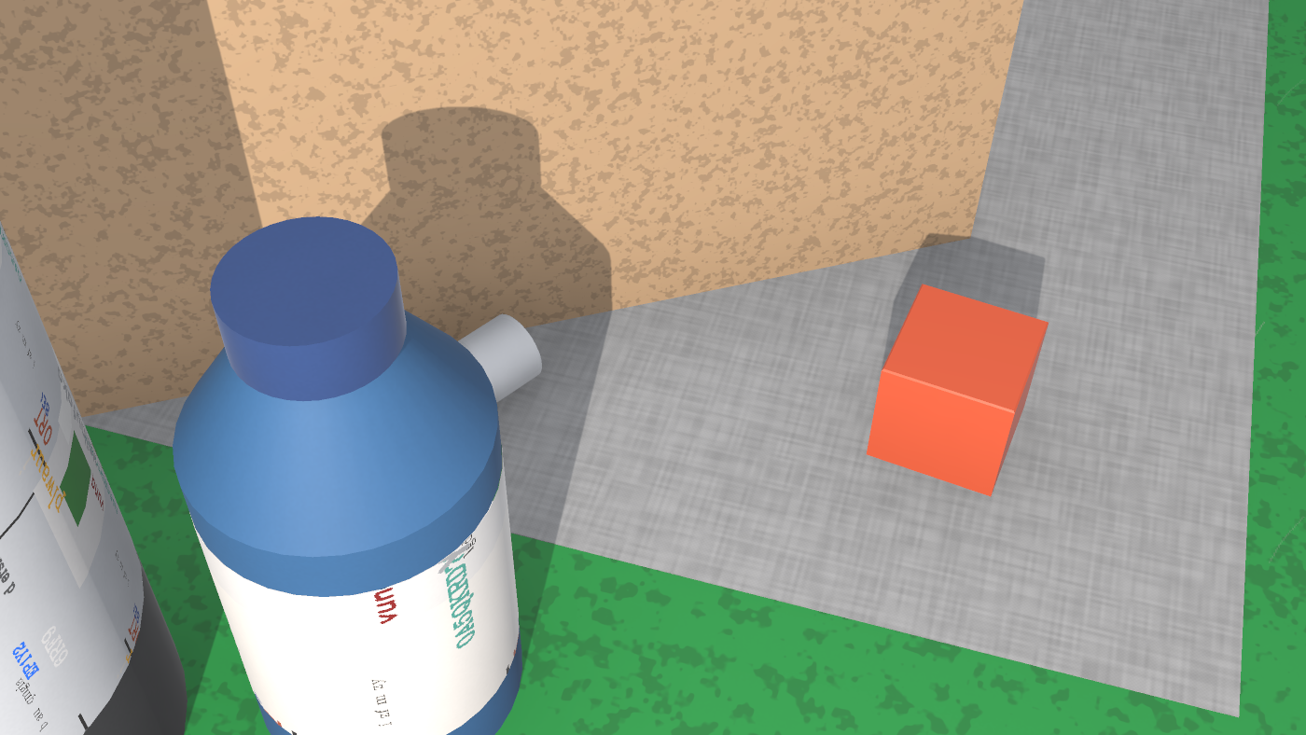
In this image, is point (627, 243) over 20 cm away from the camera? yes
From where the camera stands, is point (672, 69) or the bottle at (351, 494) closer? bottle at (351, 494)
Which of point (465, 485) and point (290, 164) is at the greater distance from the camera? point (290, 164)
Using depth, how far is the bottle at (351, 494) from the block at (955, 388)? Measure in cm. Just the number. 15.5
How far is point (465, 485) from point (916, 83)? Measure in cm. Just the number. 18.0
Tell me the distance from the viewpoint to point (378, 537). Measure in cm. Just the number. 25.4
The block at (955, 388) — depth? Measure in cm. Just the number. 34.9
